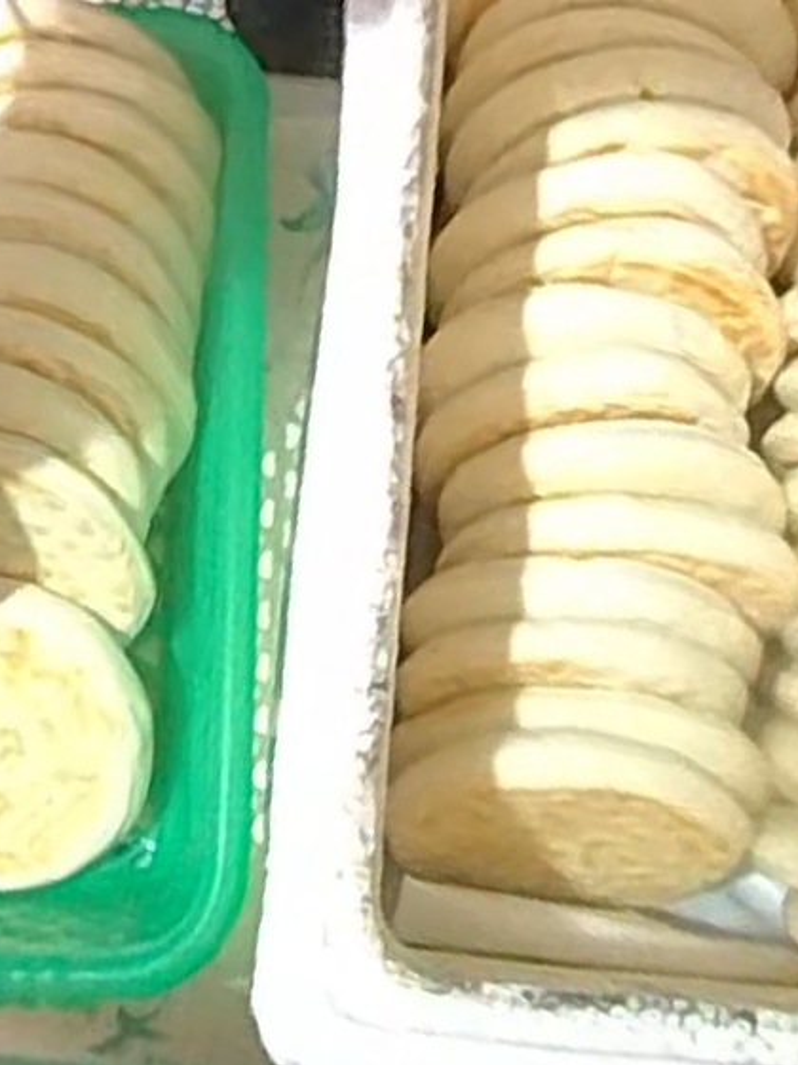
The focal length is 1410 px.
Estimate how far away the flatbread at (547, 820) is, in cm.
44.5
